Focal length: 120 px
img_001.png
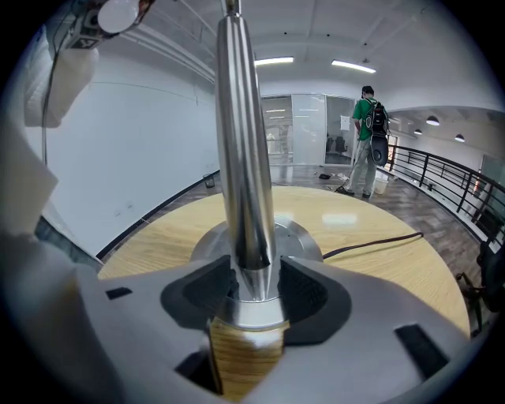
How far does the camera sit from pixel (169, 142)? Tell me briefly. Measured from the camera, pixel (169, 142) is 1.90 m away.
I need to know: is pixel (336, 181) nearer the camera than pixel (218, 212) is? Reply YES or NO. NO.
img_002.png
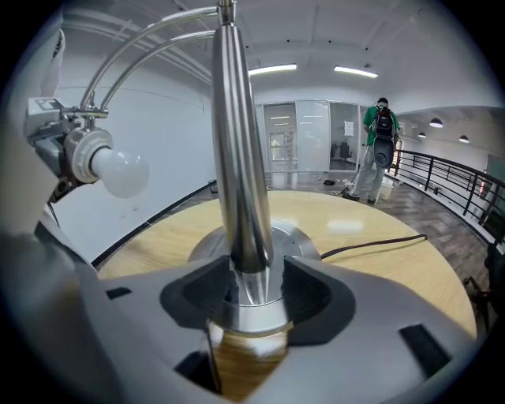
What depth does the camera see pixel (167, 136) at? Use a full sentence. The distance between the camera and pixel (167, 136) comes out to 1.77 m.
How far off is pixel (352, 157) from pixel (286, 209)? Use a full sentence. The real-world distance between pixel (286, 209) and pixel (352, 157) is approximately 4.64 m.
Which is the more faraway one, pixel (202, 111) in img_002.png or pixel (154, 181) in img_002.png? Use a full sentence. When pixel (202, 111) in img_002.png and pixel (154, 181) in img_002.png are compared by camera distance, the farther is pixel (202, 111) in img_002.png.
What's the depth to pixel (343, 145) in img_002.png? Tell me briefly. The camera depth at pixel (343, 145) in img_002.png is 3.19 m.
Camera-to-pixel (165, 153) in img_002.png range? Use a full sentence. The camera is separated from pixel (165, 153) in img_002.png by 1.80 m.
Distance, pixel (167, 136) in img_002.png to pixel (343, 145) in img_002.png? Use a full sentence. From pixel (167, 136) in img_002.png to pixel (343, 145) in img_002.png it is 4.82 m.
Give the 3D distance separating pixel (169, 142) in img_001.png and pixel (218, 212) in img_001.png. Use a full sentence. The 3D distance between pixel (169, 142) in img_001.png and pixel (218, 212) in img_001.png comes to 2.49 m.
